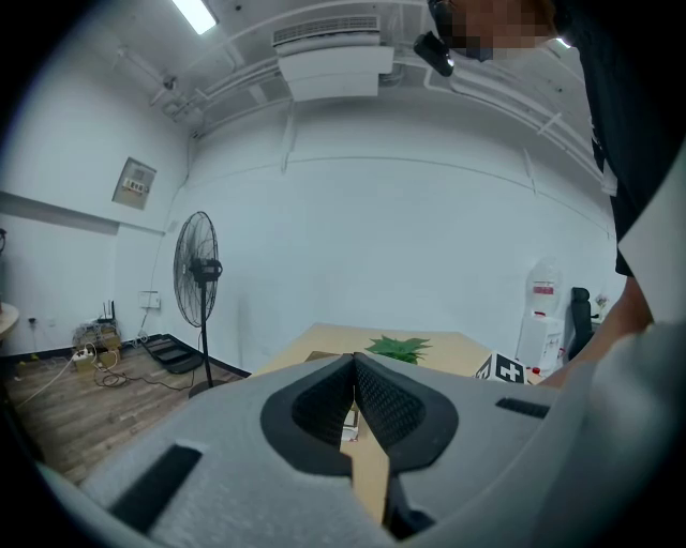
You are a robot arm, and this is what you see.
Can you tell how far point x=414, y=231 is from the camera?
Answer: 1145 mm, roughly.
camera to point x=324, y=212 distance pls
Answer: The depth is 1234 mm.
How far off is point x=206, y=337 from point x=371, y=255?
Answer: Best guess: 1392 mm.
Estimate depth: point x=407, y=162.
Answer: 1161 mm, roughly.
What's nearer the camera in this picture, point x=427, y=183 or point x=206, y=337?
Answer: Pretty sure it's point x=206, y=337.
